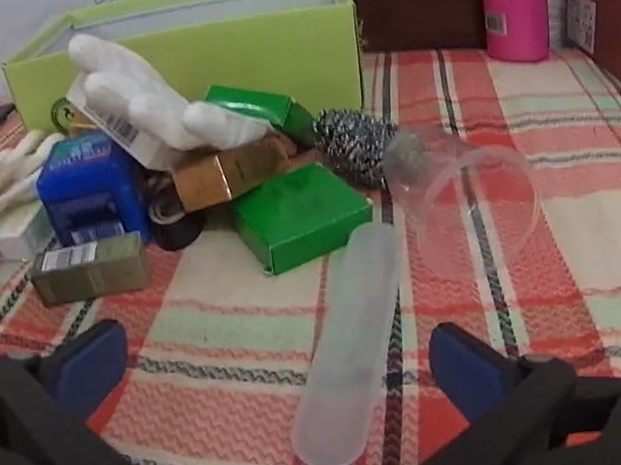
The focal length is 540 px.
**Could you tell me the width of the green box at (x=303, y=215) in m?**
0.07

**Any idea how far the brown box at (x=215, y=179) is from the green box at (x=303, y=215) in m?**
0.05

